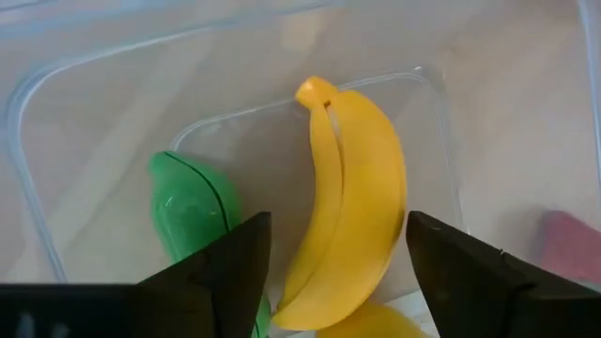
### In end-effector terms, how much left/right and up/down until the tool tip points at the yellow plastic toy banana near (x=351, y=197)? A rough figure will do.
right: 6 millimeters, up: 14 millimeters

